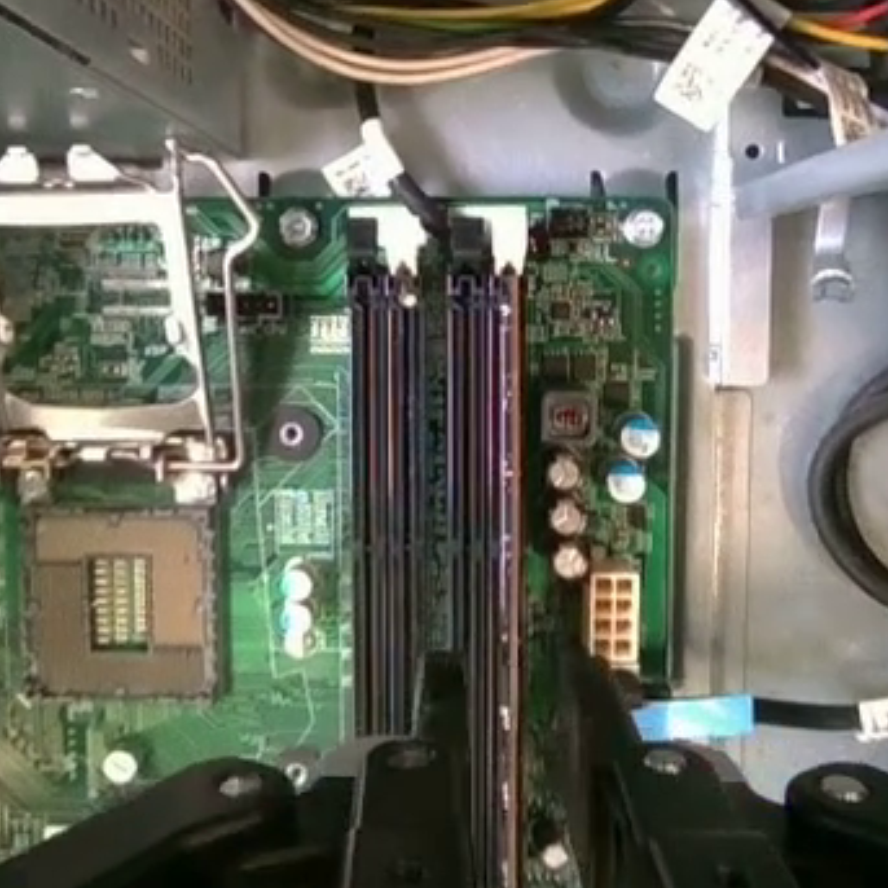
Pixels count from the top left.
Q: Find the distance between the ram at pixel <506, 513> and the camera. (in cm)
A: 20.7 centimetres
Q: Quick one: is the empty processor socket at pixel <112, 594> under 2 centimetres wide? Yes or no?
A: No
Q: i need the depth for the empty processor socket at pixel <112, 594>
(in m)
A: 0.219 metres
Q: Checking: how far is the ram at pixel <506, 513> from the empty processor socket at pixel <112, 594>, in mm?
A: 87 millimetres
